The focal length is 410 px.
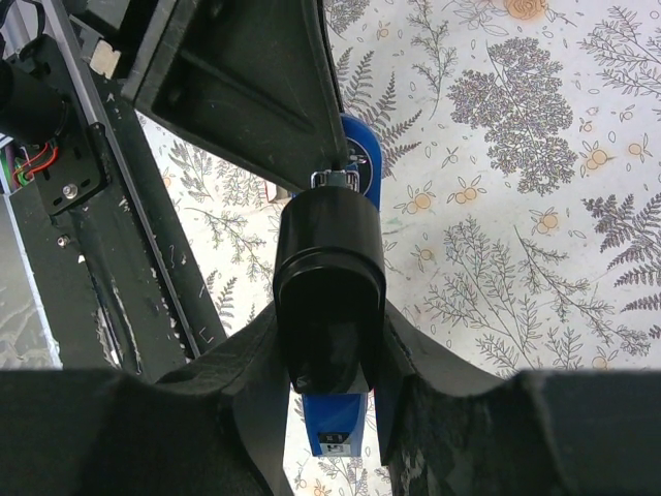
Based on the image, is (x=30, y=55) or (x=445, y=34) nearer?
(x=445, y=34)

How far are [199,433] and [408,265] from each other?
0.911 feet

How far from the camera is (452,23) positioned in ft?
1.11

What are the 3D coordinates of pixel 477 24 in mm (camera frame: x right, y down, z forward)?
(119, -190, 333)

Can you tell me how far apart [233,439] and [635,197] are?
33.5 cm

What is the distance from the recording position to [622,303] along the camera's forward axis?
0.28 metres

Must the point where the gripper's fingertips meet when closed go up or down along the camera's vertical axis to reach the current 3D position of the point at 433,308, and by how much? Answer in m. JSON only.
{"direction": "down", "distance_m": 0.024}

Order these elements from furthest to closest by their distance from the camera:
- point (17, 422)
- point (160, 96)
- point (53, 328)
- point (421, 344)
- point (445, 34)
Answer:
point (53, 328) > point (445, 34) > point (160, 96) > point (421, 344) > point (17, 422)

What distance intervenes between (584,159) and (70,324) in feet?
1.51

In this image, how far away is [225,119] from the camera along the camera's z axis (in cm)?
14.1

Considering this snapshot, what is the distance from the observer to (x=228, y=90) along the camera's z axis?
13.7cm

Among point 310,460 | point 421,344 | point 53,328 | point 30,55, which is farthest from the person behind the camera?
point 30,55

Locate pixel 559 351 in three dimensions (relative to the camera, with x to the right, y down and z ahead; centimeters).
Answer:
(16.0, 7.0, 28.4)

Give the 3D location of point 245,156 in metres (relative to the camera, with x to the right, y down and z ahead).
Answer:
(-0.032, -0.034, 0.145)

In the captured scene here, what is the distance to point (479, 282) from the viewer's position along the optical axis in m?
0.30

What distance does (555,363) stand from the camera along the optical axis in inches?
11.18

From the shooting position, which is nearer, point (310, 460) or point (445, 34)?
point (310, 460)

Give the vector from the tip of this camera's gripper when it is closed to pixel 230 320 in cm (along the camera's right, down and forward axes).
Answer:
(-8.7, 3.9, 19.4)

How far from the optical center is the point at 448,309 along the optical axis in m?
0.31

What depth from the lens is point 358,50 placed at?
354mm

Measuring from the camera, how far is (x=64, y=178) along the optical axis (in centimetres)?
39.6

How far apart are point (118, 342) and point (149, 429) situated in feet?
1.24

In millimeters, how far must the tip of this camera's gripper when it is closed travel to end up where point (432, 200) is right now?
197

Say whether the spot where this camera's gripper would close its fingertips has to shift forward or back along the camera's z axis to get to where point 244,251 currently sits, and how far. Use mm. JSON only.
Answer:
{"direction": "forward", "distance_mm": 201}

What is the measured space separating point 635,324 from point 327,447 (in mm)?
240

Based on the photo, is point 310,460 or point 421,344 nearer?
point 421,344

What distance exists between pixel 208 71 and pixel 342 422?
134 millimetres
